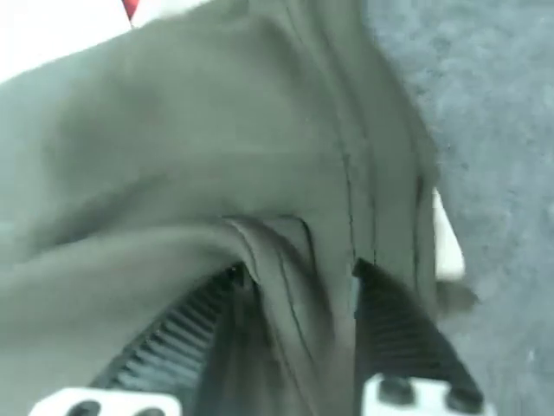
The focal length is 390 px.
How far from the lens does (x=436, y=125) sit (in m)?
0.151

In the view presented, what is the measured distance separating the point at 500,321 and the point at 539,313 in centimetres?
1.6

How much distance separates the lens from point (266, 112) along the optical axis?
0.092 m

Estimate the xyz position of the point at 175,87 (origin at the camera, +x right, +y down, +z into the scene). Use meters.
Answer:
(-0.023, -0.028, 0.090)

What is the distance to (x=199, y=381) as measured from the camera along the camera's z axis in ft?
0.268

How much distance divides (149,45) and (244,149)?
32 mm

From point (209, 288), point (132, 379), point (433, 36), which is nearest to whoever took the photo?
point (132, 379)

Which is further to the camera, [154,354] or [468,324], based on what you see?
[468,324]

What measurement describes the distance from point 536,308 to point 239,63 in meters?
0.155

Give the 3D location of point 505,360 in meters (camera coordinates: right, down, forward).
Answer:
(0.098, 0.064, 0.167)

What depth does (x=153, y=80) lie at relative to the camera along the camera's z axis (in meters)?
0.089

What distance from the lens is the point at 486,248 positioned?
0.519 ft

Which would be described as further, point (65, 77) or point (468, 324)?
point (468, 324)

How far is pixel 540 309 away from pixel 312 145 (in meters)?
0.133

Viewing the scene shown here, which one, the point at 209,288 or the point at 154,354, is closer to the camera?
the point at 154,354

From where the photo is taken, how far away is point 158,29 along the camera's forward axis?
0.300ft

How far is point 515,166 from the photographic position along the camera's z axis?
15.2 centimetres

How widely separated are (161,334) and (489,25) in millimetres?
152

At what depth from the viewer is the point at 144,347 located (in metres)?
0.090

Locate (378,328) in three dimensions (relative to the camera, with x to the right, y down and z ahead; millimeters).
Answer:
(26, 29, 97)

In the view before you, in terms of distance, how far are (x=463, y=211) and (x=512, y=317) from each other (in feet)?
0.164

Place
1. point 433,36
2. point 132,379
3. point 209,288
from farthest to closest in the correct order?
point 433,36, point 209,288, point 132,379

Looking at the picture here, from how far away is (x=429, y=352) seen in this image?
0.289 feet
